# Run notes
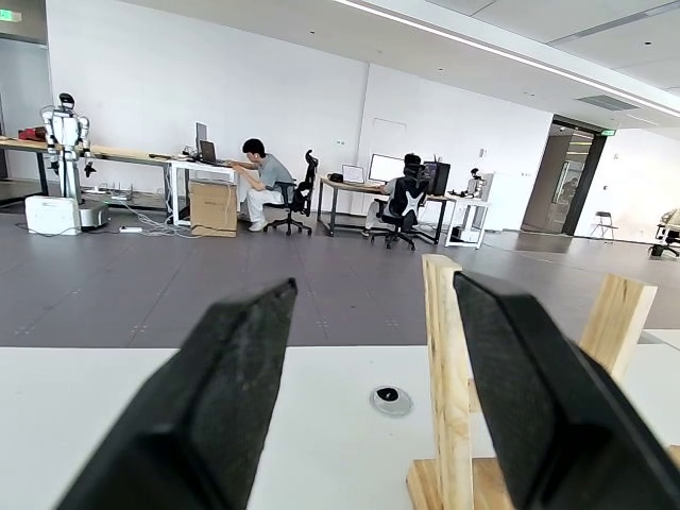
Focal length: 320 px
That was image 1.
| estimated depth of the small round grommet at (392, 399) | 42.5 cm |
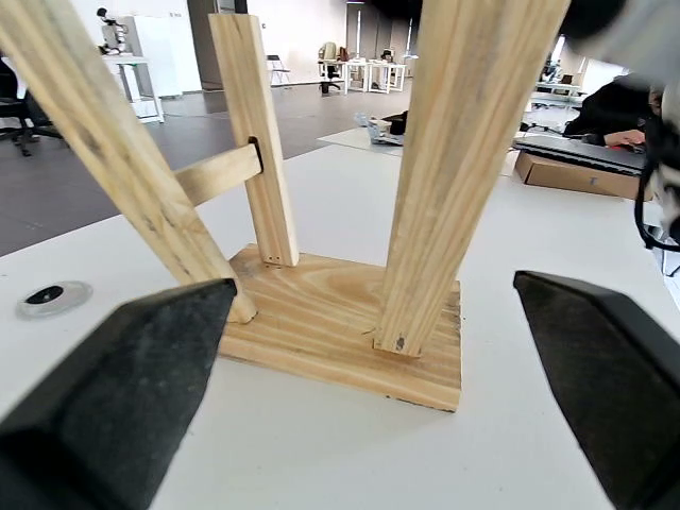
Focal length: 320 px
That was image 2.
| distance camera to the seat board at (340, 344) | 24.1 cm |
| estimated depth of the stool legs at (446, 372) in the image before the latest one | 21.9 cm |
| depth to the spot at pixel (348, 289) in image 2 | 29.6 cm |
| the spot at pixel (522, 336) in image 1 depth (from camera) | 6.5 cm |
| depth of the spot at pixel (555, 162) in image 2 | 63.2 cm |
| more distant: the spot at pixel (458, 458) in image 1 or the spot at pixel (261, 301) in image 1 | The spot at pixel (458, 458) in image 1 |
